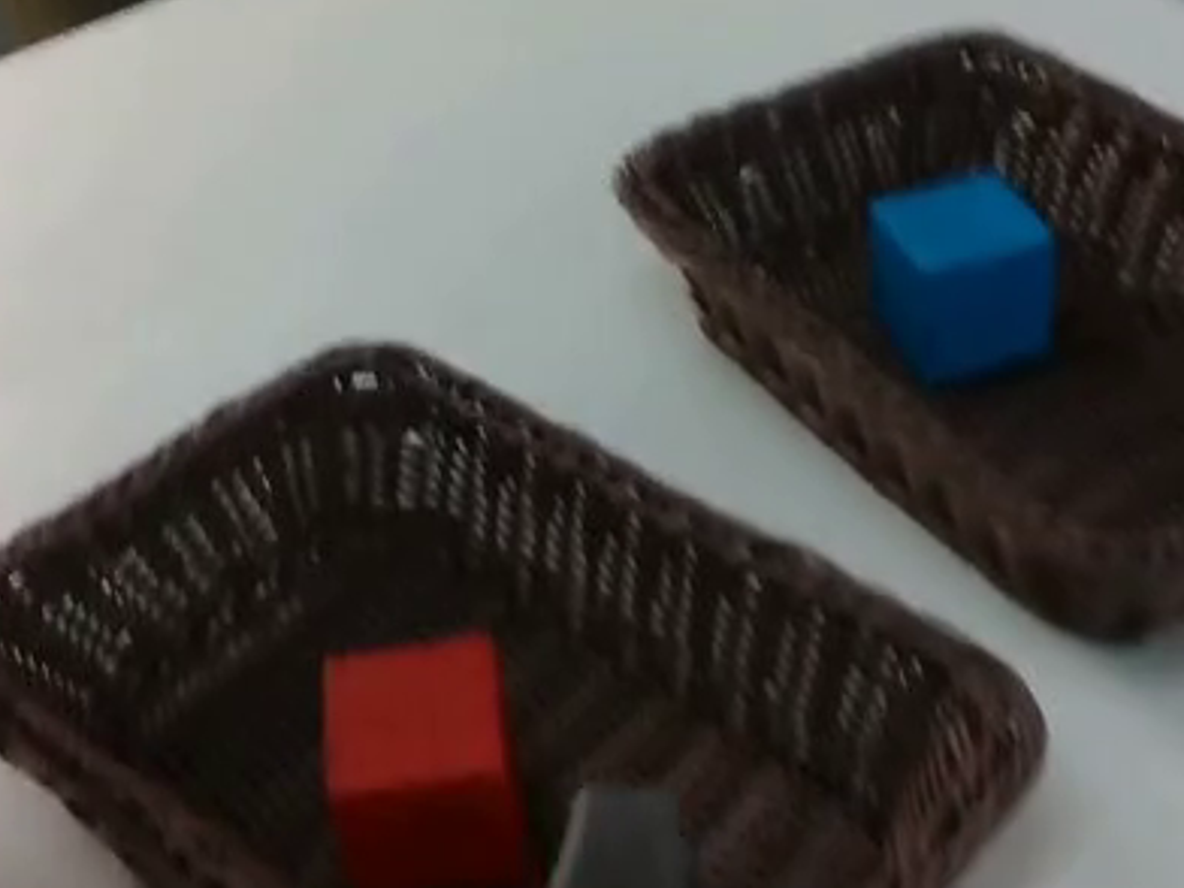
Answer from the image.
Operator: In this frame rotated by 180 degrees, is the blue cube at x=962, y=249 to the right or left of the red cube at x=424, y=798?
Robot: left
Operator: Sweeping the blue cube at x=962, y=249 closer to the red cube at x=424, y=798: fingers go on which side of the blue cube at x=962, y=249, left or right, in the camera view?
Robot: right
Operator: If a waterline drawn on the image rose steadily from its bottom edge, which of the red cube at x=424, y=798 or the blue cube at x=962, y=249 would it reach last?
Robot: the blue cube
Operator: A caption banner slides in from one edge of the photo. From which edge, bottom or top, must it come to cover the red cube at x=424, y=798 before the blue cube at x=962, y=249?
Robot: bottom
